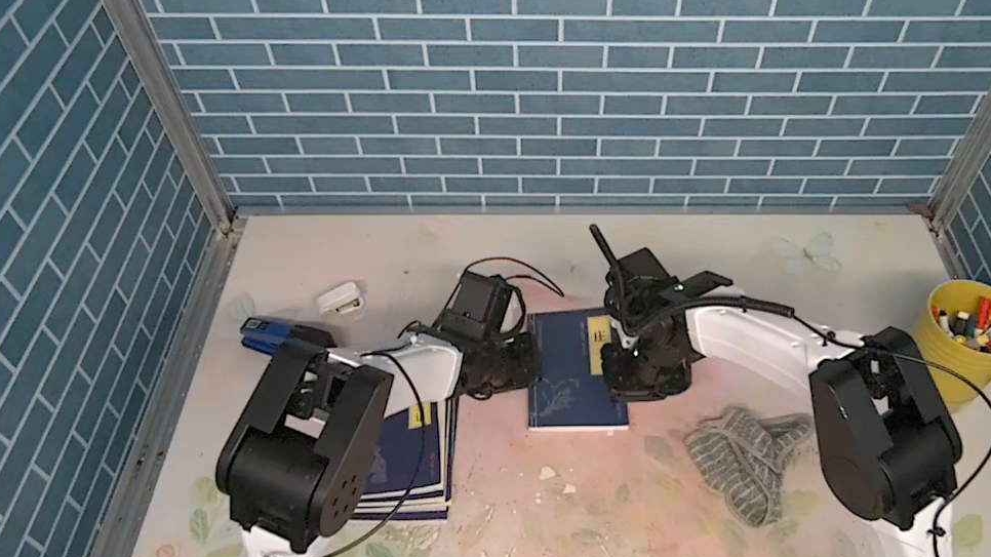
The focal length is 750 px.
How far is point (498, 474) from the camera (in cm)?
94.6
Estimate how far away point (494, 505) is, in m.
0.918
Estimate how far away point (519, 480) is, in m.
0.943
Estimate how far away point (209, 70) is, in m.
1.065
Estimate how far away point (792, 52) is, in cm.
104.2
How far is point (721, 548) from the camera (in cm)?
88.7
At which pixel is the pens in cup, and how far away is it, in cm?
(978, 330), 96.0 cm
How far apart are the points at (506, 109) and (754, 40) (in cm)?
36.3
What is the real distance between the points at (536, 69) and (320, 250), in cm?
44.4
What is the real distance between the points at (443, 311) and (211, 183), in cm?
57.7
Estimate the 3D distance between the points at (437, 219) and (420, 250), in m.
0.067
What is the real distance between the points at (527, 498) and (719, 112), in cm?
62.1
